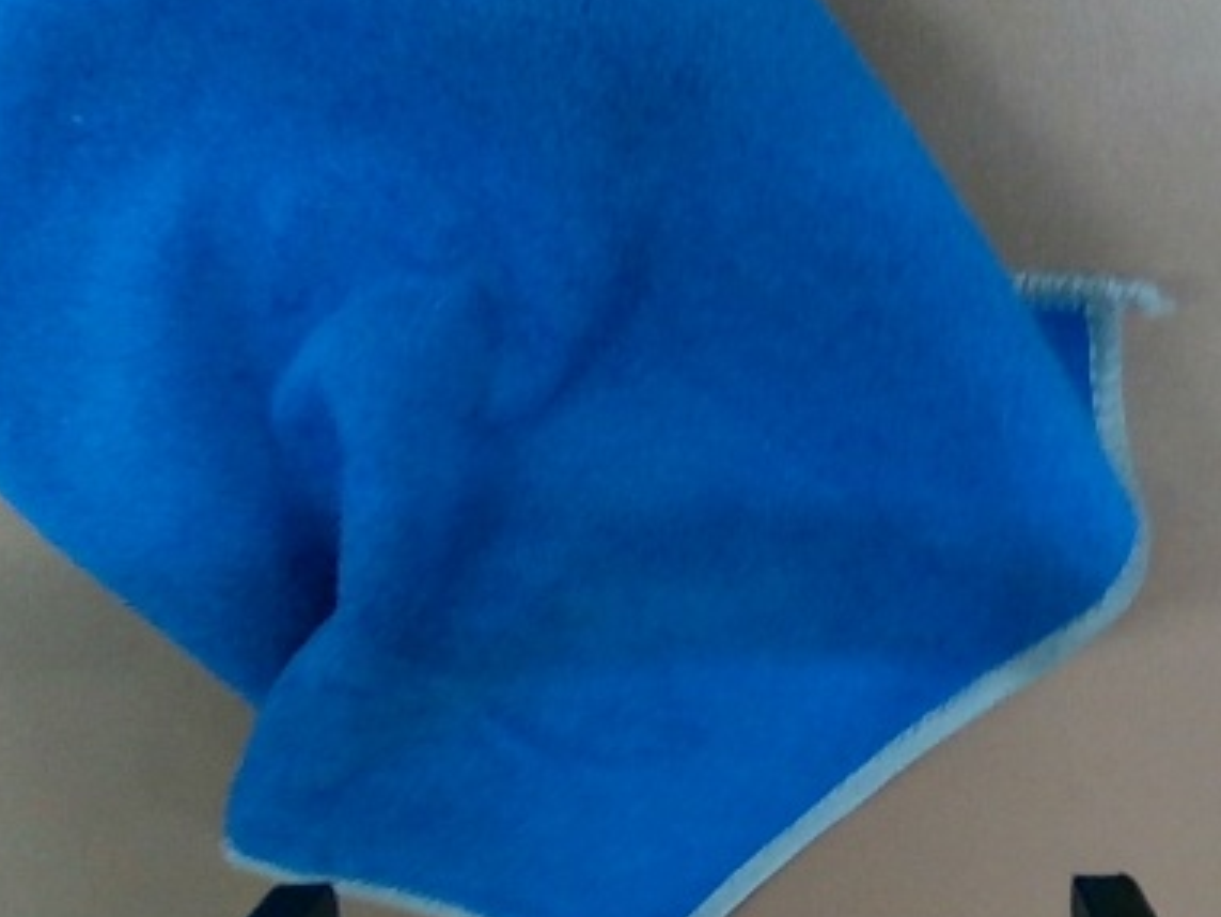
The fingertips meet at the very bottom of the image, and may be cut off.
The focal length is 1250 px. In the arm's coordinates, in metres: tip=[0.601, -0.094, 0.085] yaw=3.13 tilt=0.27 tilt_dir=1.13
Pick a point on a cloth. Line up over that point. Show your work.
Cloth: pixel (459, 296)
Going straight down, the gripper lands at: (781, 597)
Error right in the picture ~ -0.059 m
Error up in the picture ~ 0.059 m
Picture right, in the arm's axes = (cos(yaw), sin(yaw)) = (cos(3.13), sin(3.13)) = (-1.000, 0.012)
Picture up, in the arm's axes = (-sin(yaw), cos(yaw)) = (-0.012, -1.000)
Move = error right * picture right + error up * picture up = -0.059 * (-1.000, 0.012) + 0.059 * (-0.012, -1.000) = (0.058, -0.060) m
New position = tip + move = (0.601, -0.094) + (0.058, -0.060) = (0.659, -0.154) m
Distance to move = sqrt(0.058**2 + (-0.060)**2) = 0.083 m
Lined up to begin with (within 0.02 m)? 0.083 >= 0.02, so no
